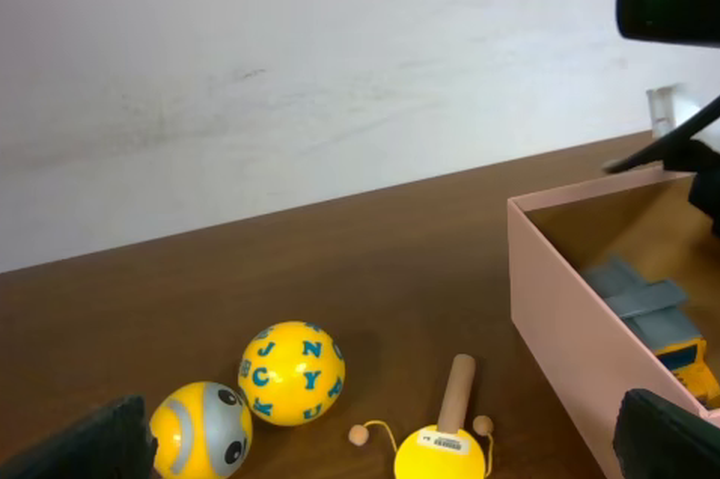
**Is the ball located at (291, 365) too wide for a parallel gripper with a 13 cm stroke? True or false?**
False.

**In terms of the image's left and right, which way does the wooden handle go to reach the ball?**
left

